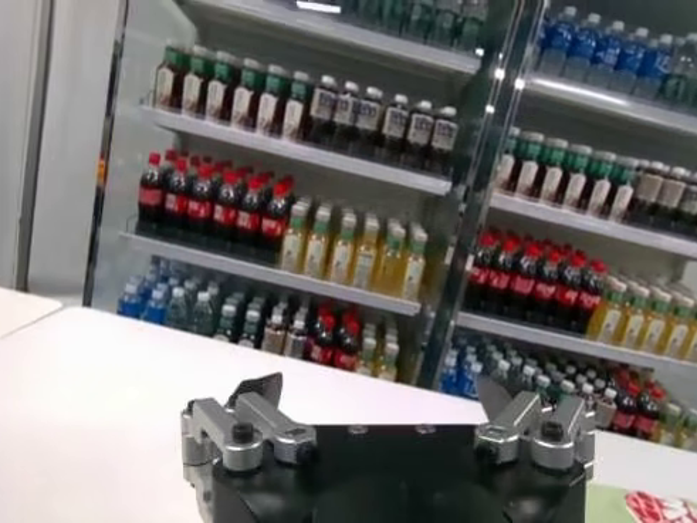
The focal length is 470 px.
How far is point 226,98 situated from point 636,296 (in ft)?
4.425

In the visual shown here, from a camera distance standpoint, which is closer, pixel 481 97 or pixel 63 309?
pixel 63 309

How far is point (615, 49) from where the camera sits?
1.326 m

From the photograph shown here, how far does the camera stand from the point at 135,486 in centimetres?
37.2

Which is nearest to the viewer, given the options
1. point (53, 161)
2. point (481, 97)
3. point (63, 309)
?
point (63, 309)

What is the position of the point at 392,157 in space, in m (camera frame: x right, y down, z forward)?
(0.129, -0.303, 1.369)

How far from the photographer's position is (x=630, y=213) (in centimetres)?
139.8

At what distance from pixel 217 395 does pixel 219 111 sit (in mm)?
1025

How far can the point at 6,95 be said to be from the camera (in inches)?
75.58

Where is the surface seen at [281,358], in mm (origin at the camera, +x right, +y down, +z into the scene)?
(-91, 133, 642)

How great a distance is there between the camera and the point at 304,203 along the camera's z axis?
139.6cm

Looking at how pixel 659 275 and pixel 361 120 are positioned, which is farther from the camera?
pixel 659 275

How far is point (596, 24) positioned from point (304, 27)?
32.67 inches

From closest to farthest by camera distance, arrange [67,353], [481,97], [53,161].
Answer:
[67,353]
[481,97]
[53,161]

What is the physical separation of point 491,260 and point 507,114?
41.9cm

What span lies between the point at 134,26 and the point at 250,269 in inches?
28.24

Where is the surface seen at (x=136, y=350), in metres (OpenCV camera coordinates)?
(-0.257, 0.108, 0.569)

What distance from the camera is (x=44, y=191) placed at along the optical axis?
1.975 metres

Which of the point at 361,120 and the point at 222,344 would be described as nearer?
the point at 222,344

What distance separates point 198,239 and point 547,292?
3.440ft

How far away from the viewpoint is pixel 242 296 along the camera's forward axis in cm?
153.9

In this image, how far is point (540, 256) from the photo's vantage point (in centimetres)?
141.5

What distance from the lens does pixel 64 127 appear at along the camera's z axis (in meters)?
1.924
